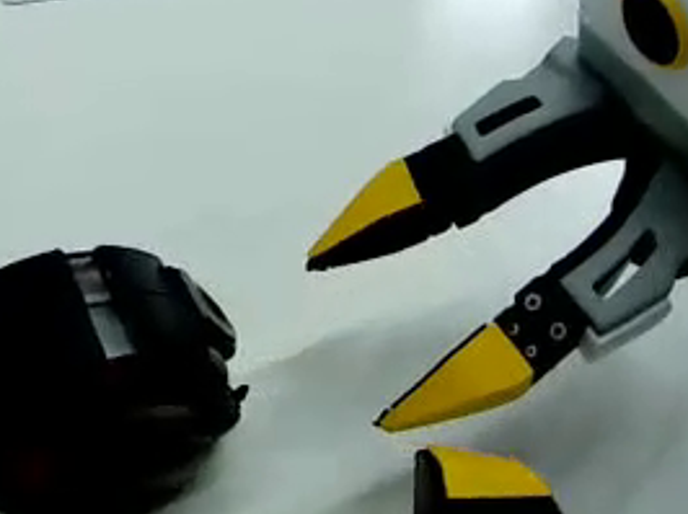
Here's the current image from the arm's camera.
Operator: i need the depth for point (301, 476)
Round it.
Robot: 0.19m
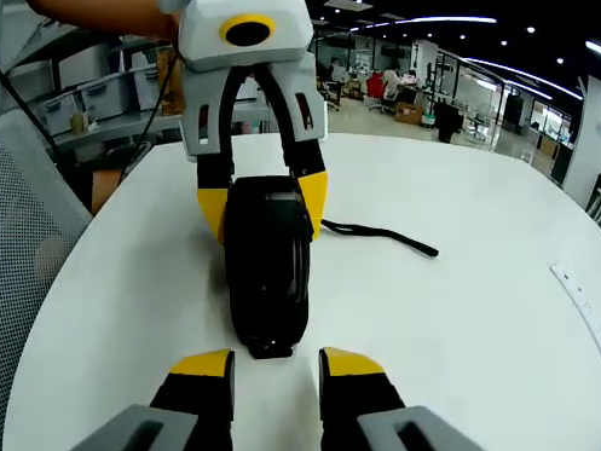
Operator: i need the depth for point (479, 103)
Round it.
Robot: 4.17m
